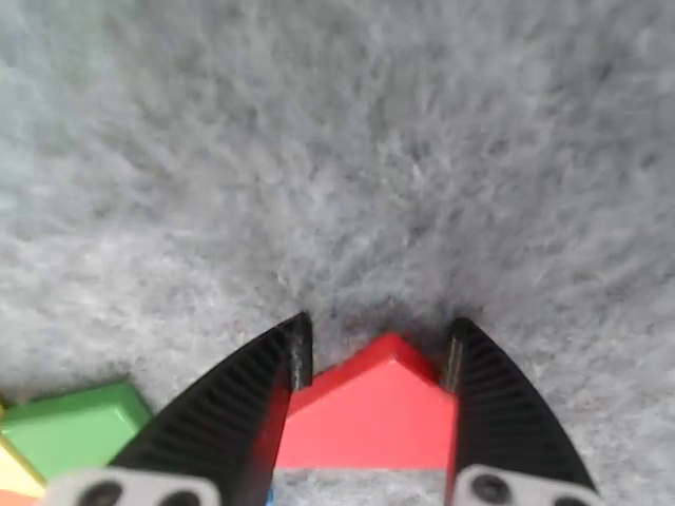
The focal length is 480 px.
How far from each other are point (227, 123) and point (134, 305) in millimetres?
53

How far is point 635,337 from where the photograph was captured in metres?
0.119

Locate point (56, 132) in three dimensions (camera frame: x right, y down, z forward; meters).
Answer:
(-0.052, -0.022, 0.090)

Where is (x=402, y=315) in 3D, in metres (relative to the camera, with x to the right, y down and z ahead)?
(0.017, 0.016, 0.116)

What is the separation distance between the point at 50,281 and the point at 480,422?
98 millimetres

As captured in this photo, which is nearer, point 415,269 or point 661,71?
point 661,71

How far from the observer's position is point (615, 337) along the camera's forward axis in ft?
0.392

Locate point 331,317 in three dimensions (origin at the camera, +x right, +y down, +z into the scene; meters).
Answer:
(0.000, 0.017, 0.117)

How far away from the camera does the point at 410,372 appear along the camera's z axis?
11.3 cm

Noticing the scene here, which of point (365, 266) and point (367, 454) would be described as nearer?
point (365, 266)

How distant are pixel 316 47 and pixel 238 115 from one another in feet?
0.061

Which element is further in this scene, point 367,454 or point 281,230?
point 367,454

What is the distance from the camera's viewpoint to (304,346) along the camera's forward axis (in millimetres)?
110

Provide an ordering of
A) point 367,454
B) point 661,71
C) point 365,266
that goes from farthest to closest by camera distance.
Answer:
point 367,454 → point 365,266 → point 661,71

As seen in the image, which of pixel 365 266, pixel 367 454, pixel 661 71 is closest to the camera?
pixel 661 71

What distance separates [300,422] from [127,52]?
94 mm

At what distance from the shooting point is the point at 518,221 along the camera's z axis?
0.330 feet

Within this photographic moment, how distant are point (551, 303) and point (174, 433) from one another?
0.283ft

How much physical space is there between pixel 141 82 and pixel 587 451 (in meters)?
0.157

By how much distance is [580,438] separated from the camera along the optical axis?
0.143 meters

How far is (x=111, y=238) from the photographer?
0.341ft

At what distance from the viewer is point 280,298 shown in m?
0.113

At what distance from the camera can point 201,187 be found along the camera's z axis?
9.7cm
